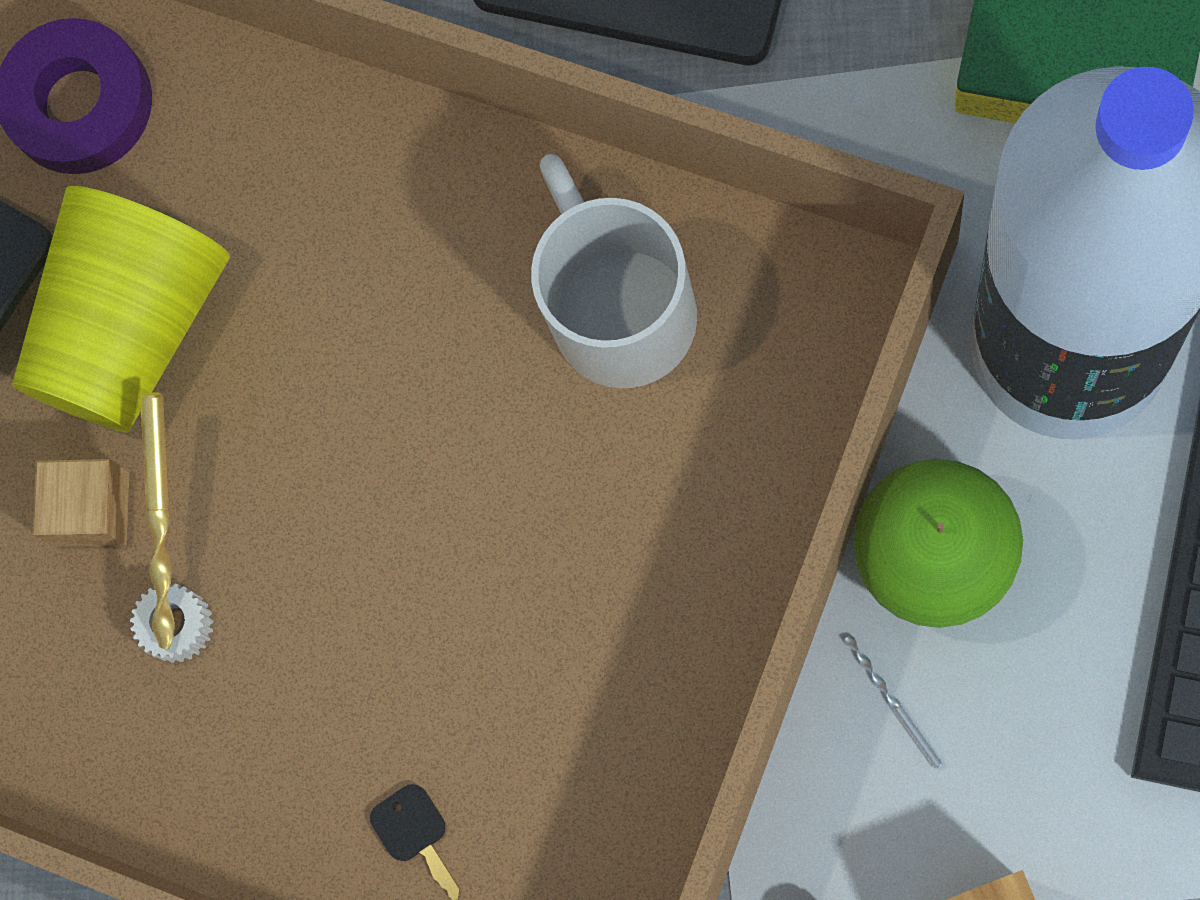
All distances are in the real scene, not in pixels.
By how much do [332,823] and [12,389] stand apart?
0.829 ft

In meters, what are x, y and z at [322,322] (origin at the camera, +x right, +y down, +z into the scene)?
(-0.127, -0.058, 1.154)

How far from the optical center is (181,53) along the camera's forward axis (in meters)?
1.188

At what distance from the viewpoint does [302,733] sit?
111.7cm

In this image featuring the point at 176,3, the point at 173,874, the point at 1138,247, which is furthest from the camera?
the point at 176,3

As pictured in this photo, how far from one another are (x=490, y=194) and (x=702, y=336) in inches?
4.71

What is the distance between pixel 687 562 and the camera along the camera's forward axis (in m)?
1.115

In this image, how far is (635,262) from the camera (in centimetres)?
114.1

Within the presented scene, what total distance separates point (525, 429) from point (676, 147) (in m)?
0.143

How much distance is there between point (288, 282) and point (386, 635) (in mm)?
171

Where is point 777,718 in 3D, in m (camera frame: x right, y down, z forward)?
(0.075, 0.113, 1.060)

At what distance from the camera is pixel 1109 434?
1.110 metres

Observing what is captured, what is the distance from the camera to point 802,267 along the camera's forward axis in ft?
3.728

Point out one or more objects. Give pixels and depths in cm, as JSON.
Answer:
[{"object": "key", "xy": [413, 831], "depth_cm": 110.0}]

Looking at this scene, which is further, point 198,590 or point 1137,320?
point 198,590

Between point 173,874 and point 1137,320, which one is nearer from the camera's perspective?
point 1137,320

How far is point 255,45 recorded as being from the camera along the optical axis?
118.5cm

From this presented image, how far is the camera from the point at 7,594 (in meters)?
1.144
